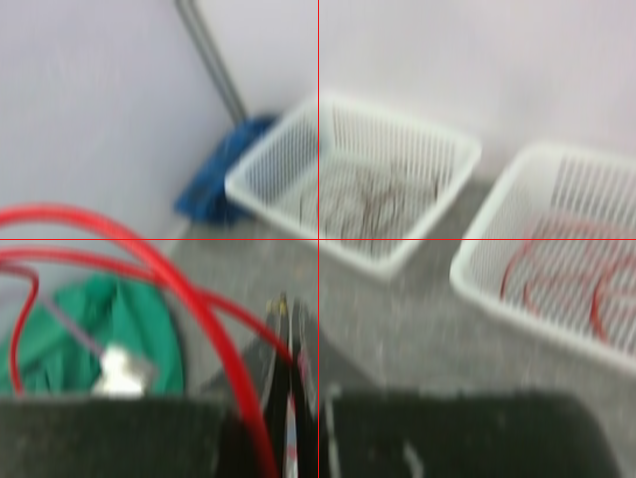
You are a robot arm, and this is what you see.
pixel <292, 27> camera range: 0.75 m
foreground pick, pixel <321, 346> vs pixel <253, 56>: pixel <321, 346>
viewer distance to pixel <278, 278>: 0.75 m
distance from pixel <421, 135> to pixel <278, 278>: 0.32 m
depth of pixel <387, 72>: 0.72 m
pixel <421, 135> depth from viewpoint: 0.73 m
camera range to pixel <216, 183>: 0.82 m
